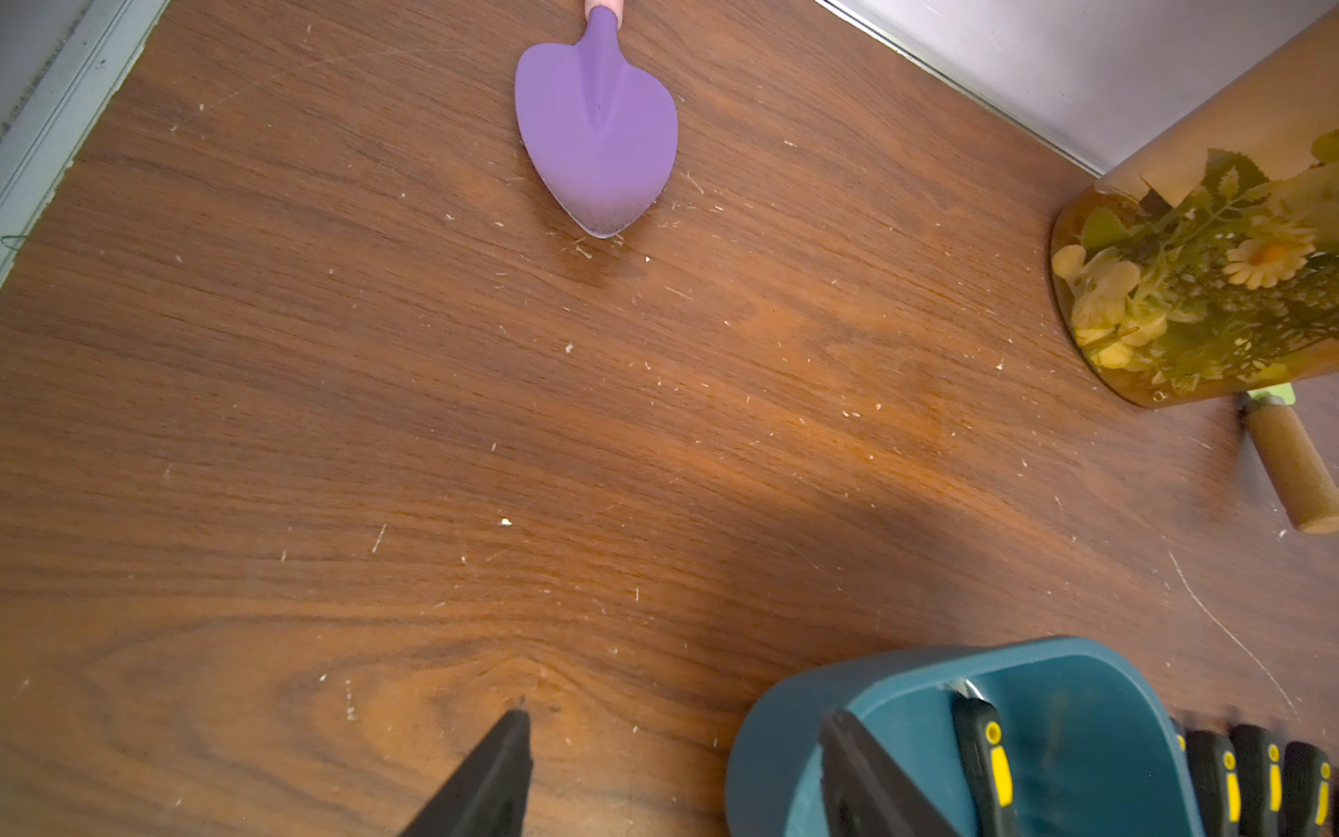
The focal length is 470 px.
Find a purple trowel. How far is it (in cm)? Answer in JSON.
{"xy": [597, 114], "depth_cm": 21.2}
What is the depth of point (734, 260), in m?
0.23
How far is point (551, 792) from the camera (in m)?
0.16
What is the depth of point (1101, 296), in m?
0.27
